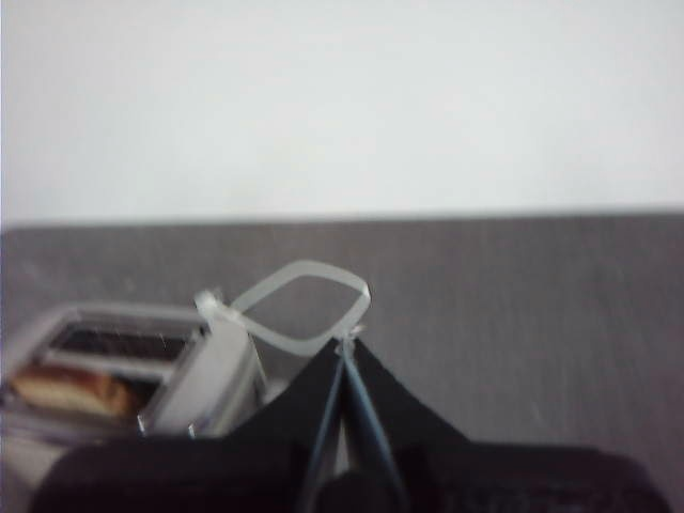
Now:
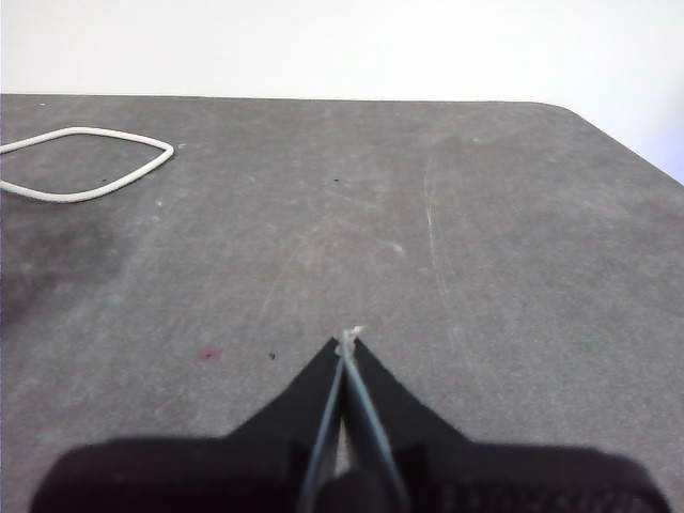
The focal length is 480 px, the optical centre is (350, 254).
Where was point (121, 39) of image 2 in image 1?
[333, 181]
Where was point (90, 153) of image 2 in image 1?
[322, 294]
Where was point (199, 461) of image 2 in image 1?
on the gripper
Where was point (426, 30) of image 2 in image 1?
[586, 162]
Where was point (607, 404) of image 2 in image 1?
out of view
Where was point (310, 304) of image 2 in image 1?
hidden
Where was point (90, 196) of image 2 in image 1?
hidden
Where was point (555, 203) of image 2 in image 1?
out of view
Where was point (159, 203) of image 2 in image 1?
hidden
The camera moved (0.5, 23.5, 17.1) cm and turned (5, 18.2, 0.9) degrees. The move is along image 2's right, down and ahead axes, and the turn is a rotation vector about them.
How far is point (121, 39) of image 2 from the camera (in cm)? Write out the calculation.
Same point in image 1: (333, 181)
Lens distortion: small
Without the rotation = (333, 181) rotated by (-5, -18.2, -0.9) degrees = (173, 222)
Disparity in y = 222 - 39 = 183 px
Pixels from centre = 222 - 254 = -32 px
Depth = (focal length * move down - pixels from centre * move ahead) / disparity = (480 * 23.5 - (-32) * 17.1) / 183 = (11280 - (-547.2)) / 183 = 11827.2 / 183 = 64.6 cm
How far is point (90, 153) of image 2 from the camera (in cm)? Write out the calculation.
Same point in image 1: (322, 294)
Lens distortion: small
Without the rotation = (322, 294) rotated by (-5, -18.2, -0.9) degrees = (160, 343)
Disparity in y = 343 - 153 = 190 px
Pixels from centre = 343 - 254 = 89 px
Depth = (focal length * move down - pixels from centre * move ahead) / disparity = (480 * 23.5 - 89 * 17.1) / 190 = (11280 - 1521.9) / 190 = 9758.1 / 190 = 51.4 cm
